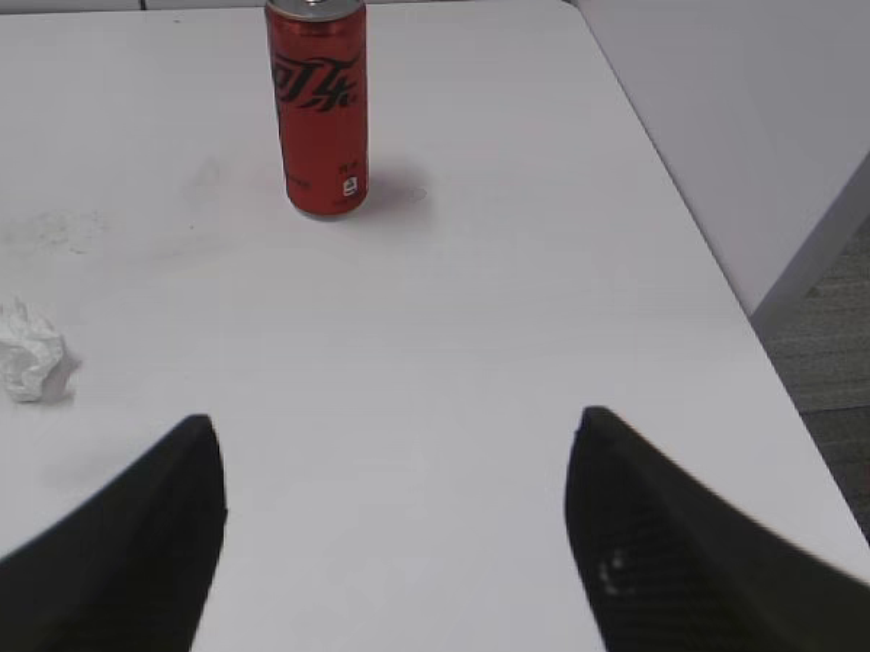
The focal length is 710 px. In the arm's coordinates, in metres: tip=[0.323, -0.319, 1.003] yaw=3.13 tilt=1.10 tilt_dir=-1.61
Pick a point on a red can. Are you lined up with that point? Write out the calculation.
Red can: at (317, 103)
Spot straight below the gripper: below the picture
Gap right in the picture ≈ -0.035 m
Gap up in the picture ≈ 0.296 m
Picture right, in the arm's axes = (cos(yaw), sin(yaw)) = (cos(3.13), sin(3.13)) = (-1.000, 0.012)
Picture up, in the arm's axes = (-sin(yaw), cos(yaw)) = (-0.012, -1.000)
Move = gap right × picture right + gap up × picture up = -0.035 × (-1.000, 0.012) + 0.296 × (-0.012, -1.000) = (0.031, -0.296) m
Goal = tip + move = (0.323, -0.319) + (0.031, -0.296) = (0.354, -0.615) m
Distance to move = √(0.031² + (-0.296)²) = 0.298 m
Lined up (within 0.02 m)? 0.298 ≥ 0.02, so no
